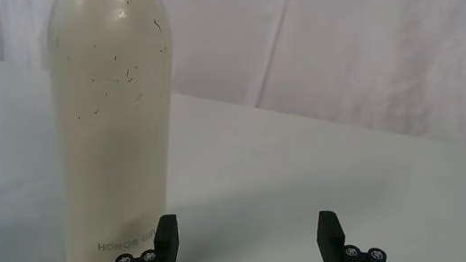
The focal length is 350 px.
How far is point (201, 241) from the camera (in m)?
0.276
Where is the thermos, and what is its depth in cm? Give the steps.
Location: (111, 105)
Opposite edges: (53, 90), (170, 90)
Span in the image = 170 − 53 = 117 px
Real span ≈ 6.1 cm
Distance = focal length × real span / span in the image = 350 × 6.1 / 117 = 18.2 cm
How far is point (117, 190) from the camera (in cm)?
20.0
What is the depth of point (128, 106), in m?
0.189
